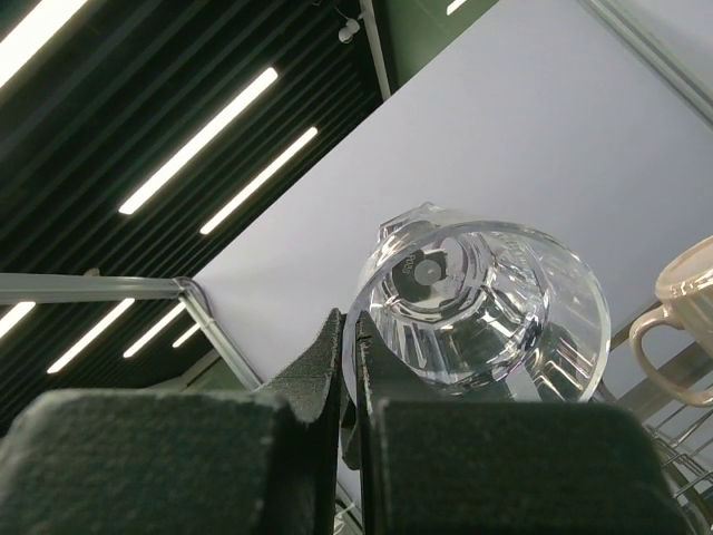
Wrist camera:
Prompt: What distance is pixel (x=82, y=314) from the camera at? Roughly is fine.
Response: 246 centimetres

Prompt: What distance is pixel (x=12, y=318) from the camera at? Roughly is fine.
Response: 215 centimetres

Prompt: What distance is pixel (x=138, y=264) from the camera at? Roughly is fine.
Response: 233 centimetres

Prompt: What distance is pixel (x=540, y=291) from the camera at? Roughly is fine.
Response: 18 centimetres

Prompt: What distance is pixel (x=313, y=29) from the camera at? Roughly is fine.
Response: 192 centimetres

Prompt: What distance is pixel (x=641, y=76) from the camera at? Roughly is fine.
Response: 80 centimetres

